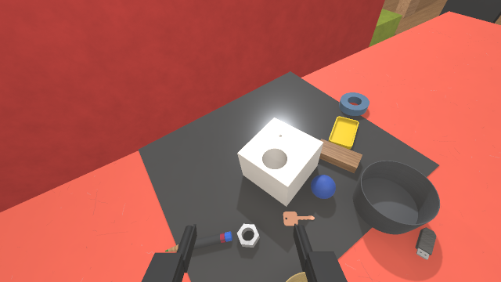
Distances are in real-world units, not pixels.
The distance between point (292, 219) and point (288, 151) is 11.9 centimeters.
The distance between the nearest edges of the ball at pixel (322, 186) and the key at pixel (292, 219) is 3.4 centimeters.
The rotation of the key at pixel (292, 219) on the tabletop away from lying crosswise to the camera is 1°.
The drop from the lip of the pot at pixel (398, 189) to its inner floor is 5.4 centimeters.
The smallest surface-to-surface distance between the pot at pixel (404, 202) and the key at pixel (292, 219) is 7.4 centimeters.
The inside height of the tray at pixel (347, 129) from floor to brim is 0.8 centimeters.
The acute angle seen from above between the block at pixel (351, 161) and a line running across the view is 34°.
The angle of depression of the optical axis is 51°.
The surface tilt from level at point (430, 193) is 89°.
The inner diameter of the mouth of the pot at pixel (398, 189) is 10.5 centimeters.
